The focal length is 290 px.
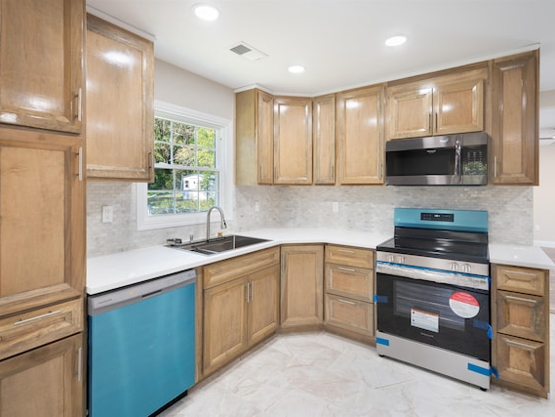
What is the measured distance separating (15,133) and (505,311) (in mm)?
3011

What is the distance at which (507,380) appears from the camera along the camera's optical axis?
6.74 ft

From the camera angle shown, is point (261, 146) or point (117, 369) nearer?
point (117, 369)

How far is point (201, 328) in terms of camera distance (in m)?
2.11

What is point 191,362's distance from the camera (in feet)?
6.63

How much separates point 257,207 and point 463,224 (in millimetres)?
2142

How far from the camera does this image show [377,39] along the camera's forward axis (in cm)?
215

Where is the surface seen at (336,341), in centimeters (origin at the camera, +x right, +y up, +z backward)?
(56, -127, -280)

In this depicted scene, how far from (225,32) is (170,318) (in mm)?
1965

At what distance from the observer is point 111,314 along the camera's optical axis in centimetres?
156

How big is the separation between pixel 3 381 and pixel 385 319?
243 centimetres

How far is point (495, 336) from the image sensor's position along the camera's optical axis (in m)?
2.08

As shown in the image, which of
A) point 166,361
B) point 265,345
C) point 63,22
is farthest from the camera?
point 265,345

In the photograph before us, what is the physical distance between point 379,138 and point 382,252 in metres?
1.16

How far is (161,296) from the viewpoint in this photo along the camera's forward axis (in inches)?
71.0

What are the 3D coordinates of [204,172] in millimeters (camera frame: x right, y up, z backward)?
(-744, 370, -3026)

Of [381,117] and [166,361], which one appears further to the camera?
[381,117]

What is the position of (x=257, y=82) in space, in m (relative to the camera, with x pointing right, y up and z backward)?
(-0.20, 1.30, -3.04)

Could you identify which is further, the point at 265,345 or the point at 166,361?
the point at 265,345

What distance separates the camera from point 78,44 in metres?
1.43

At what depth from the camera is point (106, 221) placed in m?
2.18

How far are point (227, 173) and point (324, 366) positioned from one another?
2.07 metres

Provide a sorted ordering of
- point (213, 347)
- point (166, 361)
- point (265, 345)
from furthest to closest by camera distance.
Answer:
1. point (265, 345)
2. point (213, 347)
3. point (166, 361)
